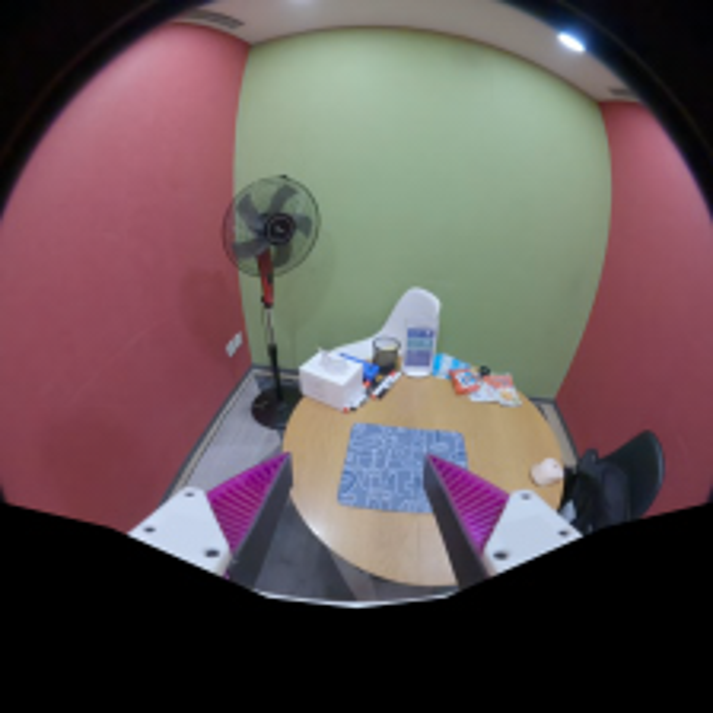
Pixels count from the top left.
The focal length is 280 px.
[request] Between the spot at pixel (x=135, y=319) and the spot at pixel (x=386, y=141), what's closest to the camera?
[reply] spot at pixel (x=135, y=319)
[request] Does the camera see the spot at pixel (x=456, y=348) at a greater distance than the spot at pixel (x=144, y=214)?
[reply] Yes.
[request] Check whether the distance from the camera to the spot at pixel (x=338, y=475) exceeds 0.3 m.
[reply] Yes.
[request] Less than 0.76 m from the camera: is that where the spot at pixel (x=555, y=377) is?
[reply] No.
